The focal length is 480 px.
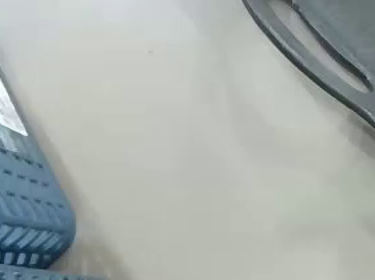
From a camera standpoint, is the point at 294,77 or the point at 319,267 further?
the point at 294,77

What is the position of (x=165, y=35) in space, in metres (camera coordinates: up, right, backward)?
(0.065, -0.014, -0.298)

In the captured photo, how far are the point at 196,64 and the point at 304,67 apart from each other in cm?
8.1

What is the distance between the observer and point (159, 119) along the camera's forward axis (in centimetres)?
28.5

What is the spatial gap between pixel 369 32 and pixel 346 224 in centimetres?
10.6

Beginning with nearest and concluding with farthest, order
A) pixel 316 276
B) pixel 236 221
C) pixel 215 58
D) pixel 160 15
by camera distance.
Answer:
pixel 316 276
pixel 236 221
pixel 215 58
pixel 160 15

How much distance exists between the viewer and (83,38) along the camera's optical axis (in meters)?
0.323

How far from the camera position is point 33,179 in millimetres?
269

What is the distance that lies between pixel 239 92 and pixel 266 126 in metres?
0.026

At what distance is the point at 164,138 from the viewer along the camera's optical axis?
28.1 cm

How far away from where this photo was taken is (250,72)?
27.1cm

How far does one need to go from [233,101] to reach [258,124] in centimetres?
2.0

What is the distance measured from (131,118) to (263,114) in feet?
0.265

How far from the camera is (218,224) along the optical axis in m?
0.256

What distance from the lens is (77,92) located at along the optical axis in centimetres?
31.3

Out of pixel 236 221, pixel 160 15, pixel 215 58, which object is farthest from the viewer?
pixel 160 15

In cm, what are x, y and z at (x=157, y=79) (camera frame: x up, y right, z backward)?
(3.7, -1.8, -29.2)

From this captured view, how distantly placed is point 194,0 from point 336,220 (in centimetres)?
16.0

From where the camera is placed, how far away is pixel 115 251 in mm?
275

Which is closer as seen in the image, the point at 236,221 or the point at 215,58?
the point at 236,221

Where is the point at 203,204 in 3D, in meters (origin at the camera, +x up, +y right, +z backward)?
(-0.035, 0.009, -0.262)

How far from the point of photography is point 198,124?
0.275 meters
